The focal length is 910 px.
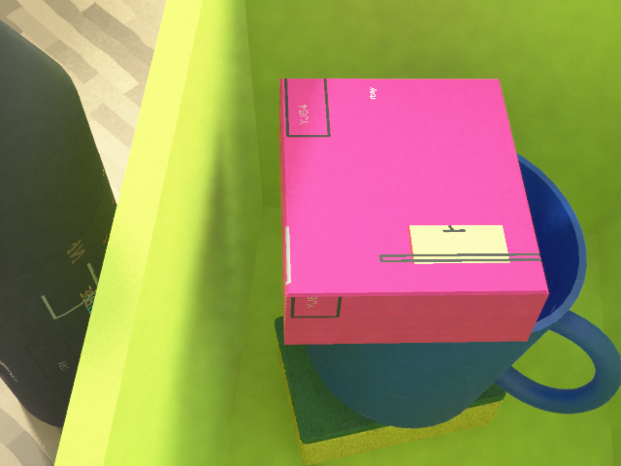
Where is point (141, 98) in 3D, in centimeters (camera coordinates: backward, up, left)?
(-53.8, 7.9, 10.0)

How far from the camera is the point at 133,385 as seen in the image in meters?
0.227

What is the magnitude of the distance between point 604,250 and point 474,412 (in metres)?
0.119

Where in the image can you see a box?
(404, 214)

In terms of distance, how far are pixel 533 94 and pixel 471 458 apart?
168 millimetres

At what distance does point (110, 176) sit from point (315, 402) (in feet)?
0.626

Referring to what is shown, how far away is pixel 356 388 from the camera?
366mm

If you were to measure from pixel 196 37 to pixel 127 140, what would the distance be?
0.856 ft

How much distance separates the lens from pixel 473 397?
0.369m

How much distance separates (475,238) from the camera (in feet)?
0.919

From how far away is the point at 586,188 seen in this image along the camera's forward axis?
0.452 m

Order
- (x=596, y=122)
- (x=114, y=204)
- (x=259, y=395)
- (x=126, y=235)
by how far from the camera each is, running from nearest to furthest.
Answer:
(x=126, y=235) < (x=114, y=204) < (x=596, y=122) < (x=259, y=395)

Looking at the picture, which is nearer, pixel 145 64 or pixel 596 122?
pixel 596 122

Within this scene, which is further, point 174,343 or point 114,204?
point 114,204

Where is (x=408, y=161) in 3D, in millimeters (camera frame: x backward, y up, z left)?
(-298, 23, -32)

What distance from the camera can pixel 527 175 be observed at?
1.166ft

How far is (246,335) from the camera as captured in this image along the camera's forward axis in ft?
1.498

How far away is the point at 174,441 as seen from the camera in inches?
11.32
